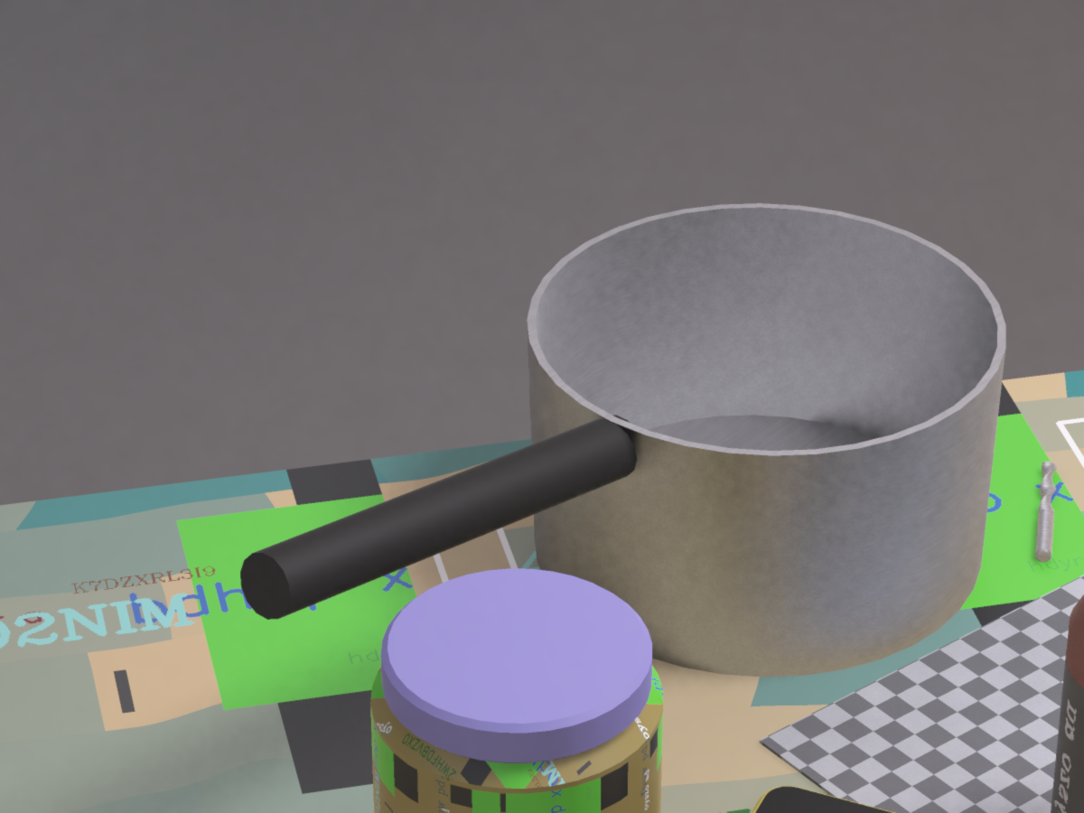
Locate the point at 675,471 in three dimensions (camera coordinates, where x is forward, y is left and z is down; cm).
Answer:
(125.7, -4.5, 2.2)

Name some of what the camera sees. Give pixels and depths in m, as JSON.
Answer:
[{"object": "pot", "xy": [736, 374], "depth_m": 1.421}]

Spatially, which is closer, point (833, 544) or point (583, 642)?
point (583, 642)

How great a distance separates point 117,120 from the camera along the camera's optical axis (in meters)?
3.285

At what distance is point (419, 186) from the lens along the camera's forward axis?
10.450ft

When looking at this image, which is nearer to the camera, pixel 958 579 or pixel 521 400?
pixel 958 579

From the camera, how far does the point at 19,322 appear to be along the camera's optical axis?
118.04 inches

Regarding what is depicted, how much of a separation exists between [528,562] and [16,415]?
158.1 cm

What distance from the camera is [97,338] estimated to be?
9.772ft

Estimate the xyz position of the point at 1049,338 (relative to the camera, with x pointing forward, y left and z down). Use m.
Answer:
(2.978, -0.408, -0.055)

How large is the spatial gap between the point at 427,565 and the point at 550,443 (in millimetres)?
131

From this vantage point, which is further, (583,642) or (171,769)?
(171,769)

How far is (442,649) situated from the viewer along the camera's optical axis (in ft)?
3.673

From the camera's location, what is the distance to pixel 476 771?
3.601 ft

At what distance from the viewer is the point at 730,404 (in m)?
1.428

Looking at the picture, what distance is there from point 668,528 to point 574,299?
0.126m

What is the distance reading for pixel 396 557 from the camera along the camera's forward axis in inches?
46.27

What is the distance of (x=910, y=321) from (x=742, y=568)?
6.13 inches
